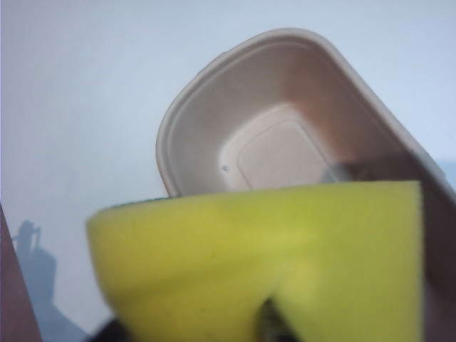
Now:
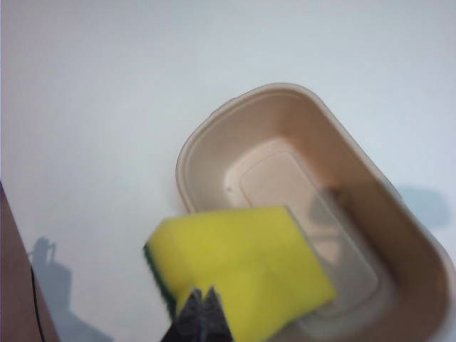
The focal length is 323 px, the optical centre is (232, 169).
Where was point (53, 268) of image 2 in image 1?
[37, 256]
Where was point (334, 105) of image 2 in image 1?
[353, 60]
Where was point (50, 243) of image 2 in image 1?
[35, 227]
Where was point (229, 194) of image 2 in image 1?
[224, 173]
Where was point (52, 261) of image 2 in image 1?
[36, 247]
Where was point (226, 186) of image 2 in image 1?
[221, 164]
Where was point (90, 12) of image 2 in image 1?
out of view
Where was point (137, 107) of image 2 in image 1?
[125, 75]
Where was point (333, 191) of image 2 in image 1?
[351, 167]
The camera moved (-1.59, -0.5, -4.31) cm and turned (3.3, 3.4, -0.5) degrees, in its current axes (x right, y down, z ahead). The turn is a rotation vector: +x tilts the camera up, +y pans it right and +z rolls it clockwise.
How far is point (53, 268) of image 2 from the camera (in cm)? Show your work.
Same point in image 1: (37, 256)
Lens distortion: small
Without the rotation = (37, 256) rotated by (-3.3, -3.4, 0.5) degrees = (5, 278)
Shift in x = 5 - 53 = -48 px
Pixels from centre = 5 - 232 = -227 px
Depth = (focal length × move right - pixels from centre × move ahead) / shift = (323 × (-1.59) - (-227) × (-4.31)) / (-48) = (-513.57 - 978.37) / (-48) = -1491.94 / (-48) = 31.1 cm
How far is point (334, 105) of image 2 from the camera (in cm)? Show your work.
Same point in image 1: (353, 60)
Lens distortion: small
Without the rotation = (353, 60) rotated by (-3.3, -3.4, 0.5) degrees = (331, 83)
Shift in y = 83 - 105 = -22 px
Pixels from centre = 83 - 169 = -86 px
Depth = (focal length × move down - pixels from centre × move ahead) / shift = (323 × (-0.5) - (-86) × (-4.31)) / (-22) = (-161.5 - 370.66) / (-22) = -532.16 / (-22) = 24.2 cm
